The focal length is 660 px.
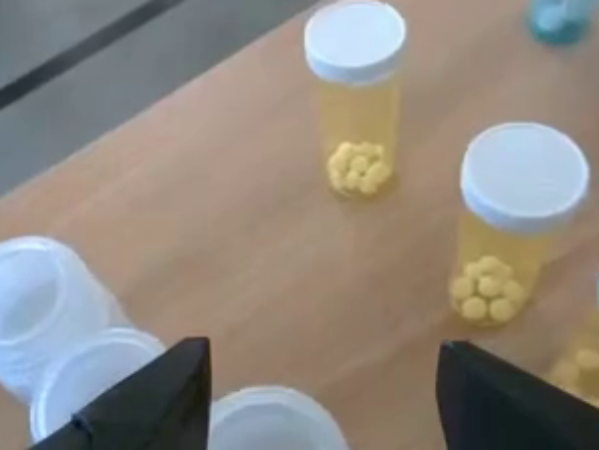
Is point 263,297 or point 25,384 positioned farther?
point 263,297

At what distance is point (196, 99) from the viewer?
250 millimetres

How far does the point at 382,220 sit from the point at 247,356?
61 mm

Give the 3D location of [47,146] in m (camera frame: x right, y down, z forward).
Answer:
(-0.602, -0.186, 1.544)

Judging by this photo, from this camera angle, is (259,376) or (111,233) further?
(111,233)

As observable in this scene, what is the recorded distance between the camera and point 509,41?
0.247 metres

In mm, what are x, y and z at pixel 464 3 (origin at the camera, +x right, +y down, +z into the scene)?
(64, -87, 262)

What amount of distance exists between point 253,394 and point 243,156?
0.401 feet

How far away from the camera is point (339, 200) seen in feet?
0.708

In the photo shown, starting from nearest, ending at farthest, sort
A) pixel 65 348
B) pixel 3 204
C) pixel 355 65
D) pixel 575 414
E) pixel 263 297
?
pixel 575 414 → pixel 65 348 → pixel 355 65 → pixel 263 297 → pixel 3 204

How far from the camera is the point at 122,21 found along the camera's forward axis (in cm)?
176.2

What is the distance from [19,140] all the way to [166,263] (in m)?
1.515

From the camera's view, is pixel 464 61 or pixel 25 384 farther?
pixel 464 61

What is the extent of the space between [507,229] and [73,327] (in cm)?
9.7

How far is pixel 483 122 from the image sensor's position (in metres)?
0.228

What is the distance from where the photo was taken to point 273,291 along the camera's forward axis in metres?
0.200

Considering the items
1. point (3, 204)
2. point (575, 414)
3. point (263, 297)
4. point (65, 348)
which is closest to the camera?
point (575, 414)

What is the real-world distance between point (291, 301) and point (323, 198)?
3.9 cm

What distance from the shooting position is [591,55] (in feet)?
0.785

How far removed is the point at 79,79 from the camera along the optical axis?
165.7 cm

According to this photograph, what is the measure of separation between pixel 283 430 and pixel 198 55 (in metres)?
1.622

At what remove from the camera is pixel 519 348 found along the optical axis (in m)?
0.183

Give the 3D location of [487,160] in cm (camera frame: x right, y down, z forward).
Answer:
(4.1, -1.4, 14.6)
